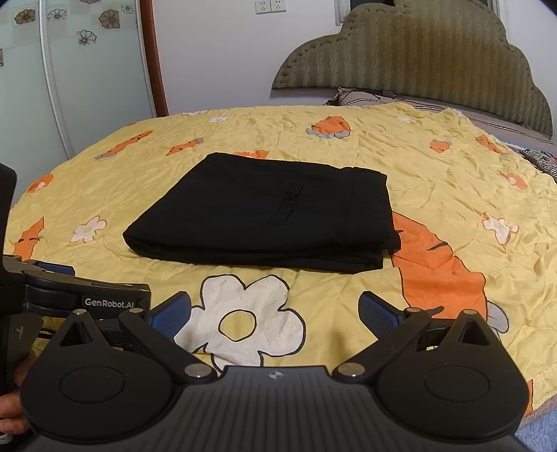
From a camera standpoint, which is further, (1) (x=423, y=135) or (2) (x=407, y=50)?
(2) (x=407, y=50)

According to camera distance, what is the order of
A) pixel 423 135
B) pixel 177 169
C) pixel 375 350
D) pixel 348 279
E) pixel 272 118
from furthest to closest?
pixel 272 118
pixel 423 135
pixel 177 169
pixel 348 279
pixel 375 350

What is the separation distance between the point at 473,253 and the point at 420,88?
1418 mm

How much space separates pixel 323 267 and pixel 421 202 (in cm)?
18.6

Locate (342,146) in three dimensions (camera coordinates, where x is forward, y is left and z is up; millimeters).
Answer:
(465, -125, 172)

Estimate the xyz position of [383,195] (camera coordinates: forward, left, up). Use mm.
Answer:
(291, -128, 48)

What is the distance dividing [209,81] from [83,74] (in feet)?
2.599

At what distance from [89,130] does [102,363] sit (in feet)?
4.398

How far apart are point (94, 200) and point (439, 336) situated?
0.505 m

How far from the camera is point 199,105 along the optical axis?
4.873ft

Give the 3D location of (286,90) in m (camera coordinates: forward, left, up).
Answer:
(1.360, -0.054, 0.860)

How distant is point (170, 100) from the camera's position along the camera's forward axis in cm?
147.3

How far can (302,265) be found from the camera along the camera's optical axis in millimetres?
233

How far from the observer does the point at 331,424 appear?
0.133 ft

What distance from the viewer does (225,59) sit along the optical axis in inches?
50.40

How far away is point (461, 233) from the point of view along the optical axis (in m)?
0.251

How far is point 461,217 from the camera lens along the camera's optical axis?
0.276 metres

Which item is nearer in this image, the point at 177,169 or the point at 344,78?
the point at 177,169

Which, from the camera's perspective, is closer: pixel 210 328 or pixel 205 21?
pixel 210 328

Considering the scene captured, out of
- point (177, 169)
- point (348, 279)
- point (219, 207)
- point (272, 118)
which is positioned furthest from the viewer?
point (272, 118)

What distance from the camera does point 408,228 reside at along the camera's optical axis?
0.270 m

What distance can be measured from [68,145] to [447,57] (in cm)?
200.4

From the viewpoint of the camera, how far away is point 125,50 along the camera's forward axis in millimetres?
1033
